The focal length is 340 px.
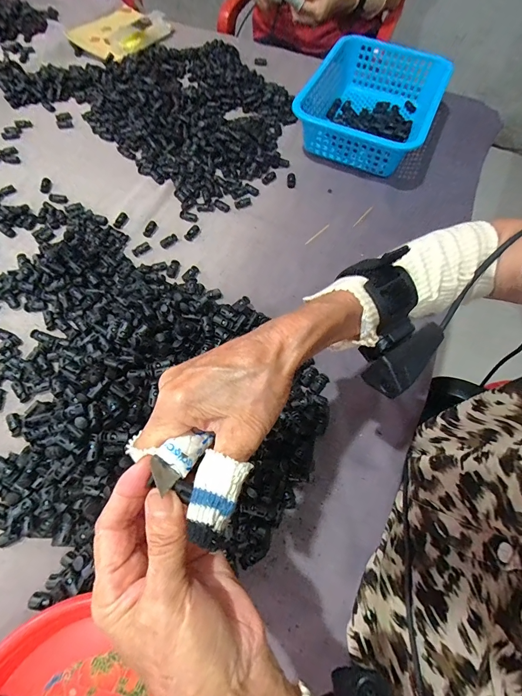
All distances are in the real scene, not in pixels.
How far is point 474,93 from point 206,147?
5.206 ft

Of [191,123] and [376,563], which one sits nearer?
[376,563]

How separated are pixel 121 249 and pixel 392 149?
45.2 cm

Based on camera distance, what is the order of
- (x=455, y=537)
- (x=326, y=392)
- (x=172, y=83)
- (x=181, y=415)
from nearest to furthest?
(x=181, y=415), (x=455, y=537), (x=326, y=392), (x=172, y=83)

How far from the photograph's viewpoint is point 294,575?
0.346 metres

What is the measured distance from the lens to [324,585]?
34.0cm

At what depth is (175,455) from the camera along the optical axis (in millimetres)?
186

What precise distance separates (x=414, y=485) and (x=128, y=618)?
11.56 inches

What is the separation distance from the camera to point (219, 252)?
1.705 feet

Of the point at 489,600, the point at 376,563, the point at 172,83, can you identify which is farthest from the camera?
the point at 172,83

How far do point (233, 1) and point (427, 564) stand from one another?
126.0cm

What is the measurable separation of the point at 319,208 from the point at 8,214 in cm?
49.7

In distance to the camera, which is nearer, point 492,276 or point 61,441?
point 492,276

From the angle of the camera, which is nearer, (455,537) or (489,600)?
(489,600)

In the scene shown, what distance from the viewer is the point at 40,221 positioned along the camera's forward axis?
0.538 metres

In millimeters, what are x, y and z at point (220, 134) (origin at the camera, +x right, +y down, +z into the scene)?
(-72, -375, 600)

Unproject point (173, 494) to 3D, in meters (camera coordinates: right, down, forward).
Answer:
(-0.045, 0.076, 0.178)

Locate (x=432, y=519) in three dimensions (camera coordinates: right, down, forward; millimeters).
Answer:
(161, 161, 319)

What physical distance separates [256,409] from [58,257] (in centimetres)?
42.1

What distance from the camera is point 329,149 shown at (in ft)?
1.973

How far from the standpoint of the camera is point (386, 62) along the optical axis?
2.247 ft

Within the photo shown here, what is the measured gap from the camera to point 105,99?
0.665 meters

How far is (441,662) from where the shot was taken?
25.9cm
